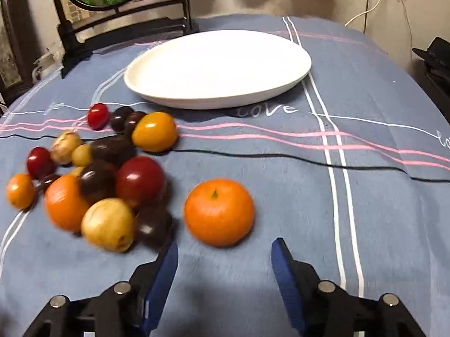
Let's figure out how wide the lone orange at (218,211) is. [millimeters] 44 millimeters wide.
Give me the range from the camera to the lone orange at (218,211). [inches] The camera is 5.1 inches from the lone orange at (218,211).
